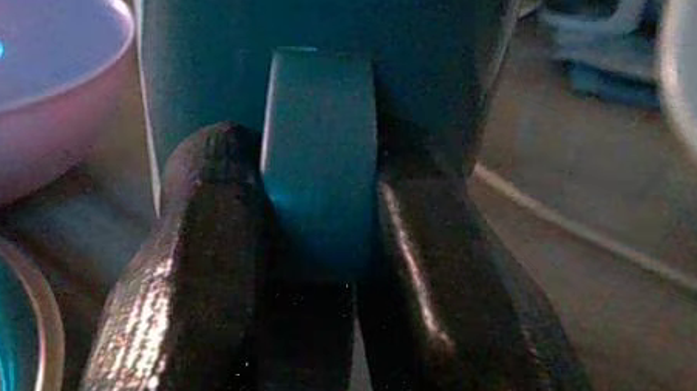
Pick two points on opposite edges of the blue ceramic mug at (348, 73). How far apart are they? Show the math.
Real size ≈ 6.4 cm
Edge pixels: (137, 42), (490, 95)
Apparent size = √((490 - 137)² + (95 - 42)²) = 357 px
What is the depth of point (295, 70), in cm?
8.3
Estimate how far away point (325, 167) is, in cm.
7.3
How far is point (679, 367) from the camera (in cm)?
19.1
